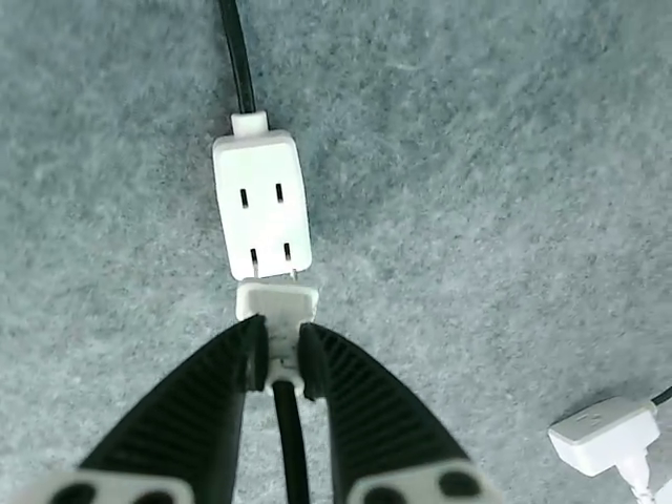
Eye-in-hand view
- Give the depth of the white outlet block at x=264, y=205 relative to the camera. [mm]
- approximately 161 millimeters
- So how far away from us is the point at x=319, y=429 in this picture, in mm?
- approximately 263 millimeters
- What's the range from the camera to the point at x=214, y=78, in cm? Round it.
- approximately 18 centimeters
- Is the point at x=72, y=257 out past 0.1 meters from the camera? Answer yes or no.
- yes
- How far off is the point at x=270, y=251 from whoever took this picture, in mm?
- approximately 167 millimeters
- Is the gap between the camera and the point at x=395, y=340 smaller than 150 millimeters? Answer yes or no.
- no
